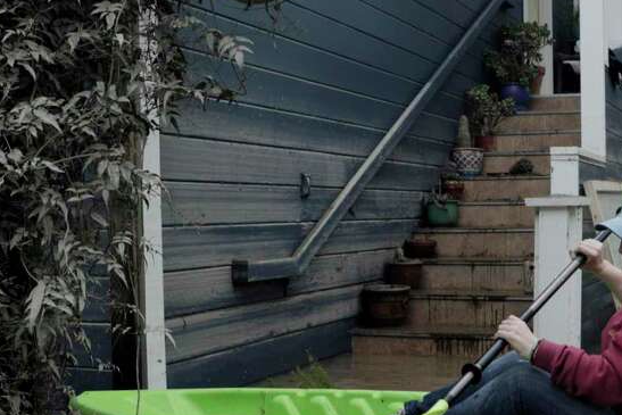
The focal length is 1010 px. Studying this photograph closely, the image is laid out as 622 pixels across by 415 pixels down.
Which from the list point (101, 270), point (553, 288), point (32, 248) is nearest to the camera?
point (32, 248)

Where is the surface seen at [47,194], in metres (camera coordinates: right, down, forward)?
(-0.63, -0.03, 2.58)

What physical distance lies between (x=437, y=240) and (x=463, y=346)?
1.43 metres

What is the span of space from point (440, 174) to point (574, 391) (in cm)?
546

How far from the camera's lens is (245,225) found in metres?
5.95

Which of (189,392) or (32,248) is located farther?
(189,392)

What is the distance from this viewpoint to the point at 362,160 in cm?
738

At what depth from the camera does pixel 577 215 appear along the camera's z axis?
5687 millimetres

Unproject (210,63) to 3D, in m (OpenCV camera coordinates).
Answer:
(-0.52, -0.76, 5.55)

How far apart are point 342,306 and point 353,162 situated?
3.38ft

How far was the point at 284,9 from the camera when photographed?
6335 millimetres

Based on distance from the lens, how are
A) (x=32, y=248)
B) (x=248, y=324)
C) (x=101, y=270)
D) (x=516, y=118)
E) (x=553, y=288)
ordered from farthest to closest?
(x=516, y=118)
(x=248, y=324)
(x=101, y=270)
(x=553, y=288)
(x=32, y=248)

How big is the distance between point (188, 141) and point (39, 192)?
283cm

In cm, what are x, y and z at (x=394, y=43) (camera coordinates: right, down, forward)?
(65, -127, 792)

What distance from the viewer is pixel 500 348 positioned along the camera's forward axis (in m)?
3.71

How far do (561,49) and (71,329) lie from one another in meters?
10.6

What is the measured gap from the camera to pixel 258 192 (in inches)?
239

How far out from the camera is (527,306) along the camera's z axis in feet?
22.9

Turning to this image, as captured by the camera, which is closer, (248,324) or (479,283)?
(248,324)

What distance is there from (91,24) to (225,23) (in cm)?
297

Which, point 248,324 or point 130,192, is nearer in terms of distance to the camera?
point 130,192

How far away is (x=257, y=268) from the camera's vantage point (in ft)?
19.4

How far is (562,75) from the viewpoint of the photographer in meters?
11.9
